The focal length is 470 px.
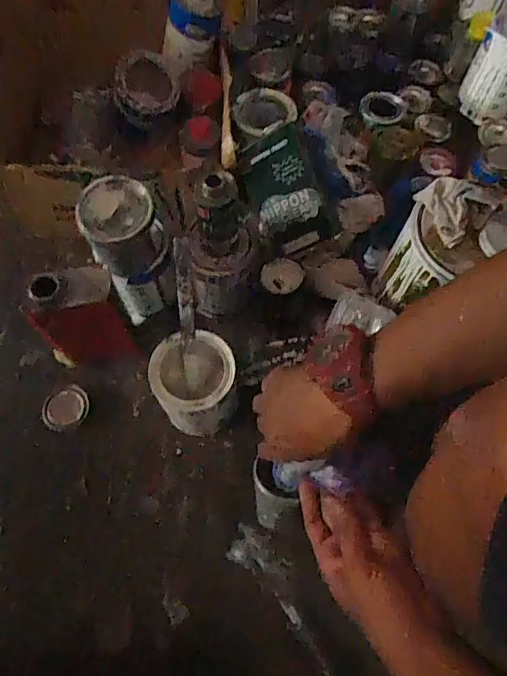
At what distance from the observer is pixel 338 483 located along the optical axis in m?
0.469

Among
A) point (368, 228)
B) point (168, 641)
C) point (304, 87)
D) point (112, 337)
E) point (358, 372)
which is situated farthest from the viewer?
point (304, 87)

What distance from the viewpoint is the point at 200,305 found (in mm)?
724

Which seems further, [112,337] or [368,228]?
[368,228]

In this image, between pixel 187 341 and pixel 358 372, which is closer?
pixel 358 372

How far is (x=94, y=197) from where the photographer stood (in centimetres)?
59.7

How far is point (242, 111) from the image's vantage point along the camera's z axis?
799 millimetres

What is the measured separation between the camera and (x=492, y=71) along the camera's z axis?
2.519 feet

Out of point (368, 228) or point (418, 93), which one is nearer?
point (368, 228)

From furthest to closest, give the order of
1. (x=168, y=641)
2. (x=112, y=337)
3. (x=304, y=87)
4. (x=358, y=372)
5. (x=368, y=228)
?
(x=304, y=87) → (x=368, y=228) → (x=112, y=337) → (x=168, y=641) → (x=358, y=372)

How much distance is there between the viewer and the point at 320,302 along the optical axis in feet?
2.376

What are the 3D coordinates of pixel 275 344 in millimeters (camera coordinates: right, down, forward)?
(35, 10, 736)

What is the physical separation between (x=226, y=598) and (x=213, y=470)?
161 millimetres

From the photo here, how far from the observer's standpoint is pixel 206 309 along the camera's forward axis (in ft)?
2.382

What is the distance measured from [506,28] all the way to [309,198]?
440 mm

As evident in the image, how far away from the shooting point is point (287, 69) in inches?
32.29

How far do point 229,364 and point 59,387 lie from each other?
0.937ft

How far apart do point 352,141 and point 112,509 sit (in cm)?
68.3

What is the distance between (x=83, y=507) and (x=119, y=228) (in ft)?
1.221

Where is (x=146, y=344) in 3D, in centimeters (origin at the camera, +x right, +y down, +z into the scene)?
(-16.2, 1.0, 70.1)

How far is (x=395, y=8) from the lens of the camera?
99.1cm

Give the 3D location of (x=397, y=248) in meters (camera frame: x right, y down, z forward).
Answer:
(0.196, -0.121, 0.632)

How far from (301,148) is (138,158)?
30.1 cm
